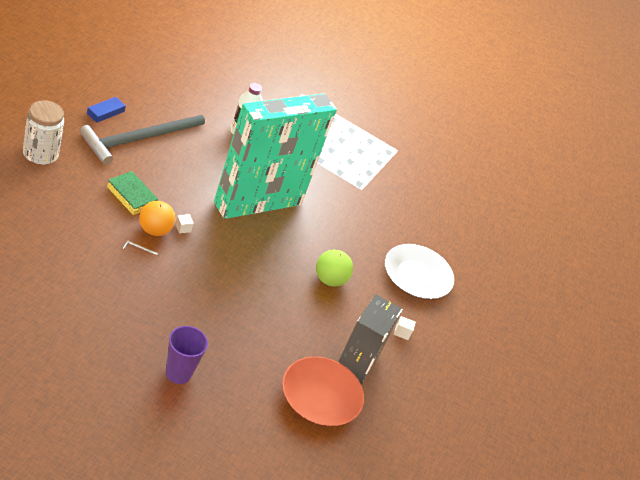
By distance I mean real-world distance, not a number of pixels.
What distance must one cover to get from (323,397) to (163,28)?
4.001 ft

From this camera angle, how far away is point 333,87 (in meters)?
2.967

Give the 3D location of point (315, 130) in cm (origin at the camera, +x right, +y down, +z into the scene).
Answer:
(-1.0, -24.1, 241.7)

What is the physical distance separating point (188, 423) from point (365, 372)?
385 mm

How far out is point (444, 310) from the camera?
2486mm

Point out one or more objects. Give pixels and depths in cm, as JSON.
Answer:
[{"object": "plate", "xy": [419, 271], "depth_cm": 254.7}, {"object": "block", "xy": [106, 109], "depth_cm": 260.9}]

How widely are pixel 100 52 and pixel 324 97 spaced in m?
0.696

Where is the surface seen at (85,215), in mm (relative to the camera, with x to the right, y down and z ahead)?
(-507, -53, 2379)

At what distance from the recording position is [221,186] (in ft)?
8.116

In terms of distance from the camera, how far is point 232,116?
9.049ft

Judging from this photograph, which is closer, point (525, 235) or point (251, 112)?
point (251, 112)

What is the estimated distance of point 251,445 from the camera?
82.04 inches

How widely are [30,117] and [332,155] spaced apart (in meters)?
0.764

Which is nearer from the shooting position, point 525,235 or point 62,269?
point 62,269

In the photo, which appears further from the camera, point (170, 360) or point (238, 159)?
point (238, 159)

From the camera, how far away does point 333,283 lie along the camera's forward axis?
2.403m

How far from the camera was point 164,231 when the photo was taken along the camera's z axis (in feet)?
7.759

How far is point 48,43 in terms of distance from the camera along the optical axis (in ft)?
9.039
